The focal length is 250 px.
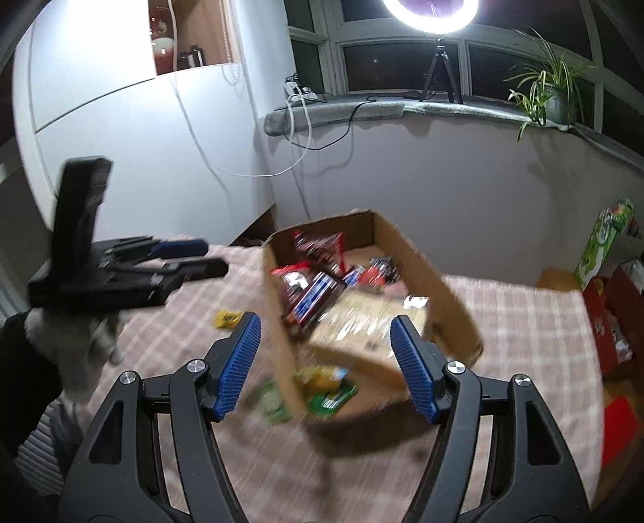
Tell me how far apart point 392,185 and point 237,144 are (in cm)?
46.9

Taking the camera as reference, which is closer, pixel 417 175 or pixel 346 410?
pixel 346 410

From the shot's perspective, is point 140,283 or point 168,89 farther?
point 168,89

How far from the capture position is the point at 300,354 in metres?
0.254

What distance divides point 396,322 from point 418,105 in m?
0.583

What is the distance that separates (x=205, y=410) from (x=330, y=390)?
0.550ft

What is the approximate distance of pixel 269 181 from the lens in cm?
83.1

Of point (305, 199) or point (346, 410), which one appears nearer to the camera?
point (346, 410)

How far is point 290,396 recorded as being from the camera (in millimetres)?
168

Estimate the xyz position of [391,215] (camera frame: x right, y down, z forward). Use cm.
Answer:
(20.3, -11.3, 71.9)

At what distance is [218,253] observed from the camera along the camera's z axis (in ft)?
1.443

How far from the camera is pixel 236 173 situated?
26.83 inches

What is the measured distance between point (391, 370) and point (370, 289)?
0.315ft

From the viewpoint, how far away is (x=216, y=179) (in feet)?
2.021

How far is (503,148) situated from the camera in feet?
1.495

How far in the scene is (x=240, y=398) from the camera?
0.725 feet

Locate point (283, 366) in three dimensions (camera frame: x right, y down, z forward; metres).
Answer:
(-0.035, 0.098, 0.199)
